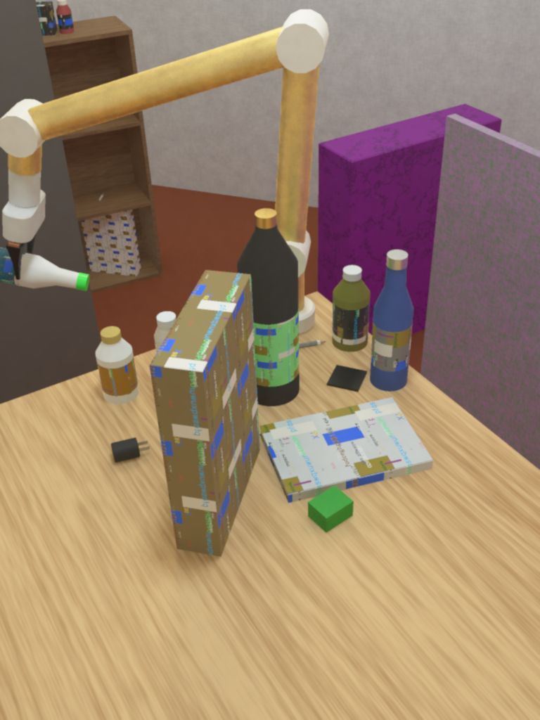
**Question:** What depth would a depth sensor at the camera report for the bottle located at (273, 310)? (in meters) Round it.
**Answer:** about 1.17 m

**Question:** What depth would a depth sensor at the camera report for the box located at (208, 409)? (in meters) Round it.
**Answer:** about 0.90 m

**Question:** What depth would a depth sensor at the camera report for the block located at (330, 508)? (in meters) Round it.
**Answer:** about 1.07 m

**Question:** What depth would a depth sensor at the camera report for the point at (89, 358)? (in meters) Round it.
**Answer:** about 2.57 m

**Question:** What depth would a depth sensor at the camera report for the point at (285, 428)? (in meters) Round it.
**Answer:** about 1.21 m

**Question:** What depth would a depth sensor at the camera report for the point at (197, 329)? (in meters) Round it.
**Answer:** about 0.93 m

**Question:** From the camera, how far is the point at (200, 415)? (in meters) Round it.
**Answer:** about 0.90 m

